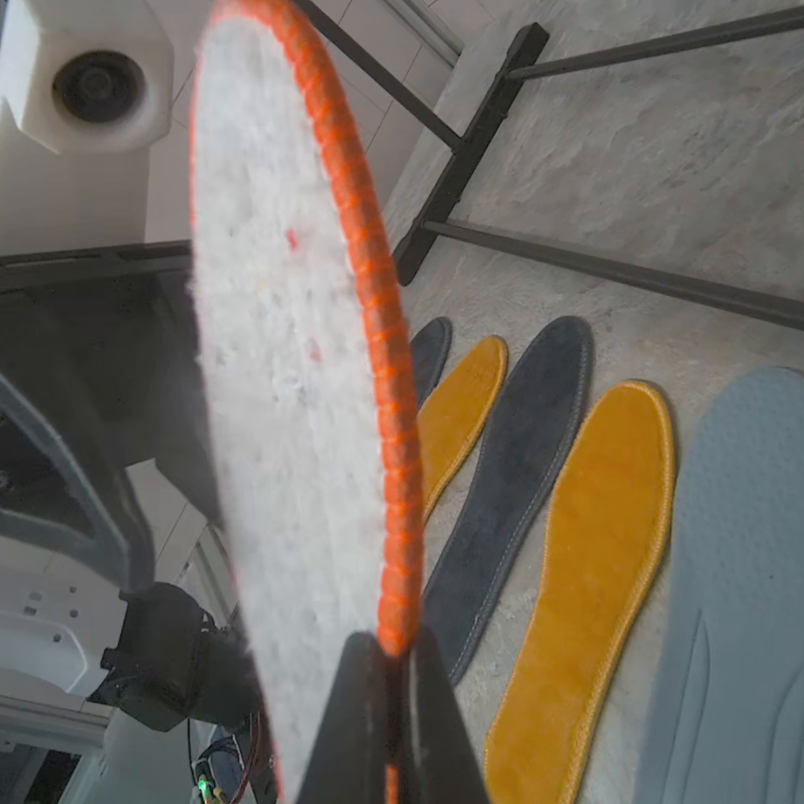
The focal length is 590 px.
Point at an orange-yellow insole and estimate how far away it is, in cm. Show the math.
Position in the image: (612, 498)
Edges: (541, 588), (635, 613)
Apparent span = sqrt((635 - 541)^2 + (613 - 588)^2) = 97 px
Real span: about 5.7 cm
Depth = focal length * real span / apparent span = 590 * 5.7 / 97 = 34.7 cm
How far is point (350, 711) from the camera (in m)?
0.073
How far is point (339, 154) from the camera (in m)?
0.085
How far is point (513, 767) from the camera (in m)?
0.324
